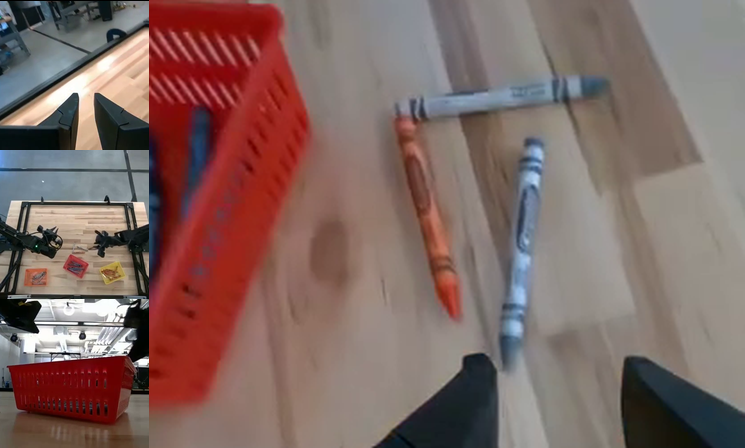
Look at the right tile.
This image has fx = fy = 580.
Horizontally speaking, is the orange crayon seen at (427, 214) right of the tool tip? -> Nope
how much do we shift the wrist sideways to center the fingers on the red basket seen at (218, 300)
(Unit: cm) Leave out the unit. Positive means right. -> -11.9
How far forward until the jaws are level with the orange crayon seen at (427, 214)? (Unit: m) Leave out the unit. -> 0.126
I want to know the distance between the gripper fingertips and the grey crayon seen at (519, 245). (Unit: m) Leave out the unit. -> 0.113
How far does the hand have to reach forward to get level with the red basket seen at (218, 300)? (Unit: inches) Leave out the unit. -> 3.9
